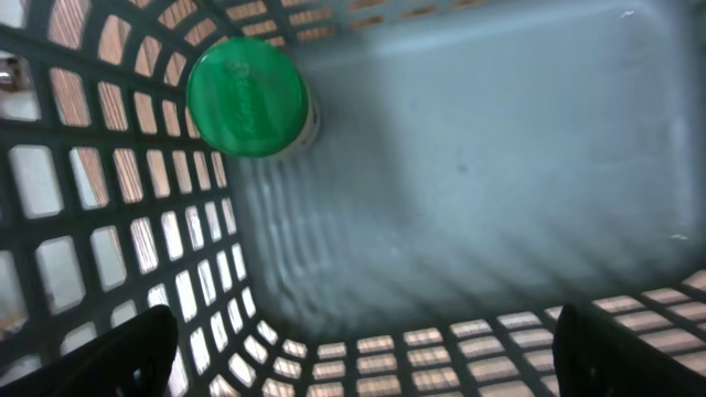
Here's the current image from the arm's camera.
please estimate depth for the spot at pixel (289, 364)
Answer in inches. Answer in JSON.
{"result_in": 9.3}
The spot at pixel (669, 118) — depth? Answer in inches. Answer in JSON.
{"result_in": 10.5}
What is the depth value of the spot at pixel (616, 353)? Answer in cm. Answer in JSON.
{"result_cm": 7.1}
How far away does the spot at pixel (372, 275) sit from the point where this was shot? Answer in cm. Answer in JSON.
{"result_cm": 29.0}
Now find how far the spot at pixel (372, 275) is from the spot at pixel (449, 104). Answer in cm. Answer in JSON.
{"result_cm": 14.7}
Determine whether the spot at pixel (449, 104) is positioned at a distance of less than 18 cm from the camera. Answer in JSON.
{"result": false}
